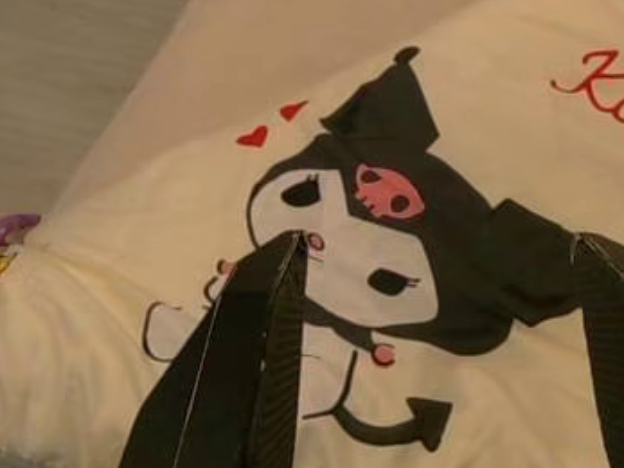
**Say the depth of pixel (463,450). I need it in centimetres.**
~28.3 cm

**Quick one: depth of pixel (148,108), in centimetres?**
~59.5 cm

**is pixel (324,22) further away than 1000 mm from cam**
no

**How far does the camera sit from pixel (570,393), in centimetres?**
~30.6 cm

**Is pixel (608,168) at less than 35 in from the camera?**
yes

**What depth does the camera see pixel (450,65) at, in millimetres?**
~444 mm

